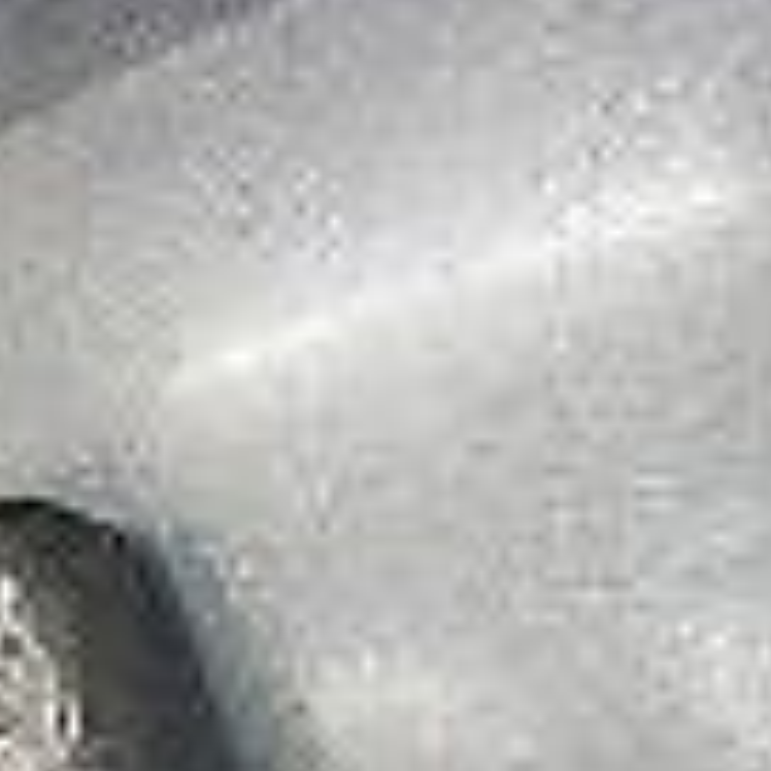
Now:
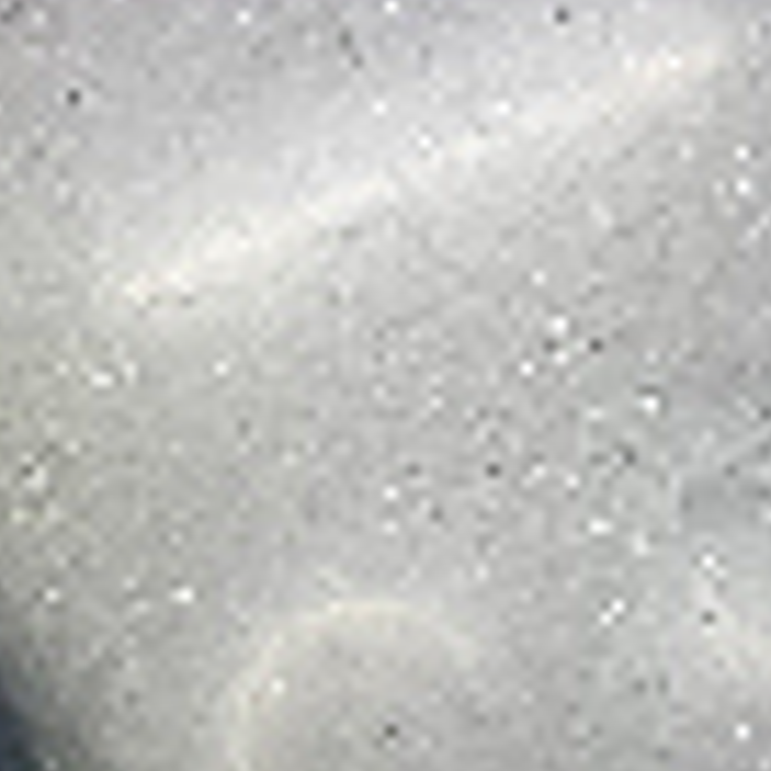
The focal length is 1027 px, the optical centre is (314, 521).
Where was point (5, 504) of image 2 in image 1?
[219, 585]
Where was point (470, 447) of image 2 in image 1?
[591, 564]
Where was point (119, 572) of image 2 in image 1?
[309, 642]
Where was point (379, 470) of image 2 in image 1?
[522, 577]
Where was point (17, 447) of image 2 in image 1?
[233, 544]
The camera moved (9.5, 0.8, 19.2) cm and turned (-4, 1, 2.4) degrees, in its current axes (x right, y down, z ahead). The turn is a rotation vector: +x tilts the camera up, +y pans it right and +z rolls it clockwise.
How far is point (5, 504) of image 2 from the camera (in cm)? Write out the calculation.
Same point in image 1: (219, 585)
Lens distortion: small
Without the rotation = (219, 585) rotated by (4, -1, -2.4) degrees = (202, 518)
Disparity in x = 202 - 5 = 197 px
Pixels from centre = 202 - 314 = -112 px
Depth = (focal length × move right - pixels from centre × move ahead) / disparity = (1027 × 9.5 - (-112) × 19.2) / 197 = (9756.5 - (-2150.4)) / 197 = 11906.9 / 197 = 60.4 cm
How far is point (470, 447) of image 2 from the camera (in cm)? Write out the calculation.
Same point in image 1: (591, 564)
Lens distortion: small
Without the rotation = (591, 564) rotated by (4, -1, -2.4) degrees = (572, 481)
Disparity in x = 572 - 470 = 102 px
Pixels from centre = 572 - 314 = 258 px
Depth = (focal length × move right - pixels from centre × move ahead) / disparity = (1027 × 9.5 - 258 × 19.2) / 102 = (9756.5 - 4953.6) / 102 = 4802.9 / 102 = 47.1 cm
